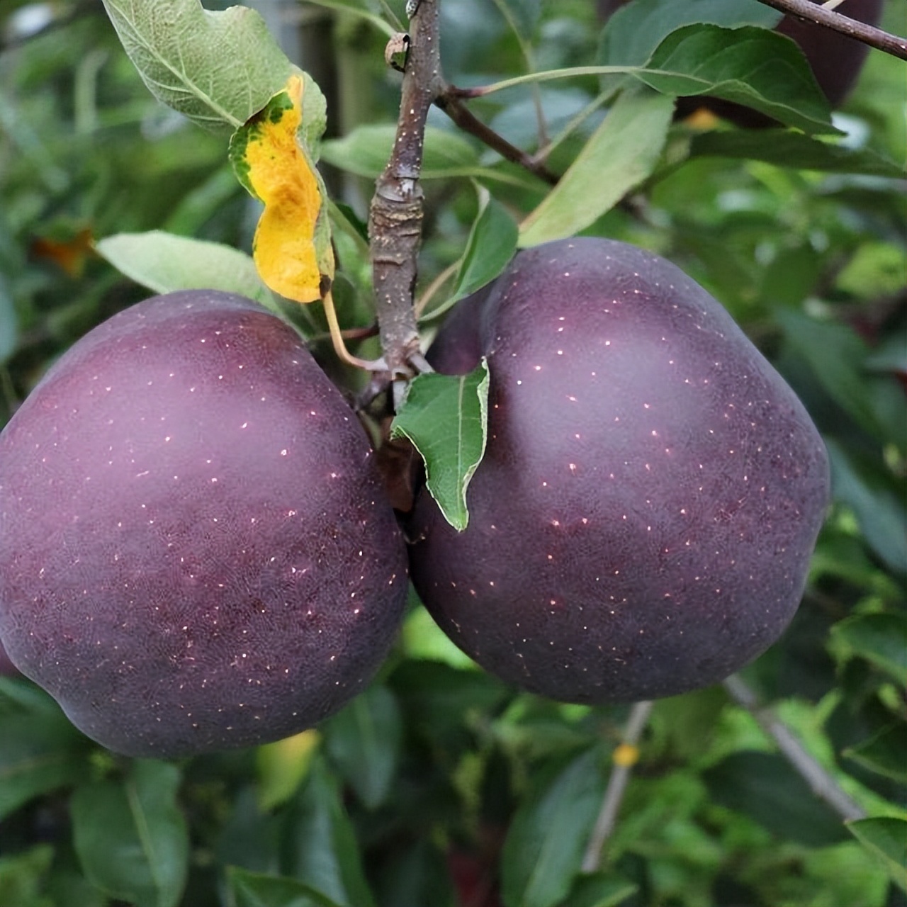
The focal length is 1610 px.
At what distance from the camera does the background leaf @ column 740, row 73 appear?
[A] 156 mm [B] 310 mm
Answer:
[B] 310 mm
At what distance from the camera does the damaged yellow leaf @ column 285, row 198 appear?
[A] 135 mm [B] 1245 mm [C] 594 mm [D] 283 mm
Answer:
[D] 283 mm
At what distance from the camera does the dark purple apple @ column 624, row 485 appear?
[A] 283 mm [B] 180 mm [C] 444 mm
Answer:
[A] 283 mm
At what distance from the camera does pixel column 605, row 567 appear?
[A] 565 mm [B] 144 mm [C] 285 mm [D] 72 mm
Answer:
[C] 285 mm
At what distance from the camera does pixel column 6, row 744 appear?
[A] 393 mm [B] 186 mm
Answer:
[A] 393 mm
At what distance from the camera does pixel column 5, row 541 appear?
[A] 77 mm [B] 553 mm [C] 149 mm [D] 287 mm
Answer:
[D] 287 mm
